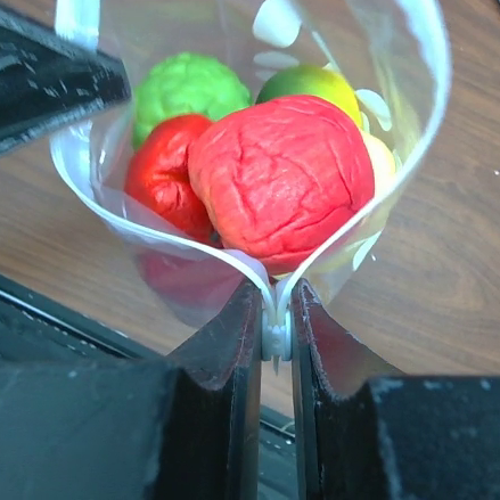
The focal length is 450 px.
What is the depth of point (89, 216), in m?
0.390
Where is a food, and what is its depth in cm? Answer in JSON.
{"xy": [189, 83], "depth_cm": 24.4}
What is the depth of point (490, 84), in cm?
41.2
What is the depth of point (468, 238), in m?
0.409
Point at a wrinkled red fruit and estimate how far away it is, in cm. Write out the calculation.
Position in the image: (280, 172)
Endpoints: (217, 229), (345, 114)
Size in pixels = sqrt((345 - 217)**2 + (229 - 114)**2) = 172 px
Real size ~ 7.0 cm
Distance from the camera = focal length * real size / size in pixels = 450 * 7.0 / 172 = 18.3 cm
